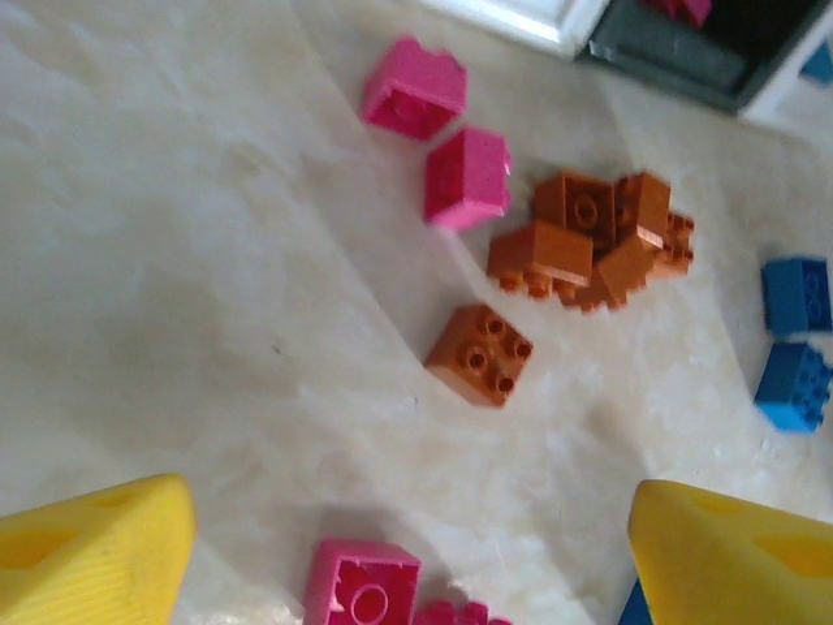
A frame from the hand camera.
Q: After rotating the frame by 180°, which direction from the loose blue bricks seen at (x=794, y=293), right or left, would you look to find the lone orange brick seen at (x=479, y=354)?
1. right 2. left
A: 1.
Q: Splitting the photo into two halves along a vertical line through the gripper, is the loose blue bricks seen at (x=794, y=293) found in the right or left part?
1. right 2. left
A: 1.
Q: If a fog effect that thickens with distance were added to this image, which of the loose blue bricks seen at (x=794, y=293) or the lone orange brick seen at (x=479, y=354) would look more washed out?
1. the loose blue bricks 2. the lone orange brick
A: 1.
